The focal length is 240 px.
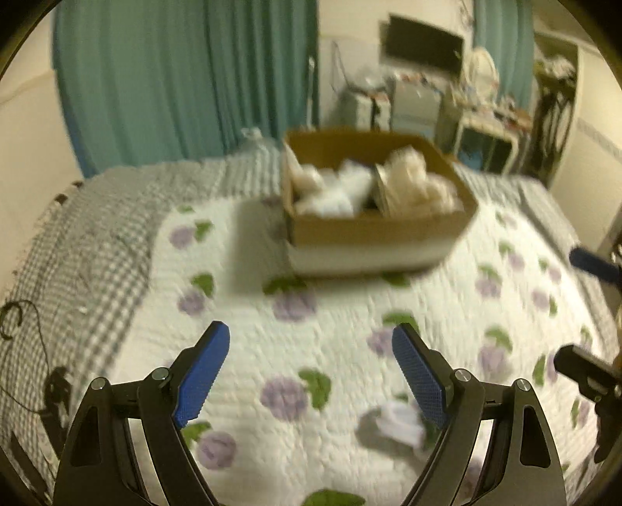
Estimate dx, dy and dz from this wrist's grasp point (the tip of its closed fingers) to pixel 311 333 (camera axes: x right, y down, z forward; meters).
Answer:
(0.004, 0.044, 0.126)

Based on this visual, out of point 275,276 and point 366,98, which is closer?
point 275,276

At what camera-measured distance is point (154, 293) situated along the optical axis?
0.292 m

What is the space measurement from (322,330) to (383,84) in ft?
6.026

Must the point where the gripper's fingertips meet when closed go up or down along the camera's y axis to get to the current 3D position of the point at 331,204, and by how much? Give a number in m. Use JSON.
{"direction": "up", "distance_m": 0.100}

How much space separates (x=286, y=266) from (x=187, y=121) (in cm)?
161.3

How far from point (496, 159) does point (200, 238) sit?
2756mm

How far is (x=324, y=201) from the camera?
27.0cm

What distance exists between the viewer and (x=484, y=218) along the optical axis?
1.202 ft

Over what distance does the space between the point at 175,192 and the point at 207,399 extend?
401 millimetres

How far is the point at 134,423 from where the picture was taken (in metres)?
0.168

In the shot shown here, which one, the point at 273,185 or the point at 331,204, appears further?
the point at 273,185

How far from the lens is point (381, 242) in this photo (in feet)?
0.775

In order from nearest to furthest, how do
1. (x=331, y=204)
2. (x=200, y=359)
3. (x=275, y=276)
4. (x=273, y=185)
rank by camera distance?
(x=200, y=359), (x=331, y=204), (x=275, y=276), (x=273, y=185)

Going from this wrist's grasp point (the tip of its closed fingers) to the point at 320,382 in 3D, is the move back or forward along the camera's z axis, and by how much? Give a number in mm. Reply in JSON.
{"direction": "forward", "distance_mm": 86}

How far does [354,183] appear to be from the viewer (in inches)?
11.53

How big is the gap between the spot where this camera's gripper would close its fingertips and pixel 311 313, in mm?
143

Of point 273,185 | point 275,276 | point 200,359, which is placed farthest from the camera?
point 273,185

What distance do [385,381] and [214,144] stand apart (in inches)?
84.86

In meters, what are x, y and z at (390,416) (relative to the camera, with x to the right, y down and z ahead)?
(0.070, 0.132, 0.167)

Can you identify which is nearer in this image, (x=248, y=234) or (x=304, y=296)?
(x=304, y=296)

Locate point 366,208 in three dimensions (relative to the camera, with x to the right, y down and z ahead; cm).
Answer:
(7.7, -7.1, 30.9)

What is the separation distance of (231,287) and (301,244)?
0.379 ft

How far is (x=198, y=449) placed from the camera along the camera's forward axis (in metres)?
0.164

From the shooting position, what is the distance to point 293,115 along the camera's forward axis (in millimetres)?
1893

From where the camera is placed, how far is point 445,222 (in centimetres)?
22.4

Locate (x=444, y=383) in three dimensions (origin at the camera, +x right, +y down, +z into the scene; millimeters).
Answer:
(47, 42, 66)
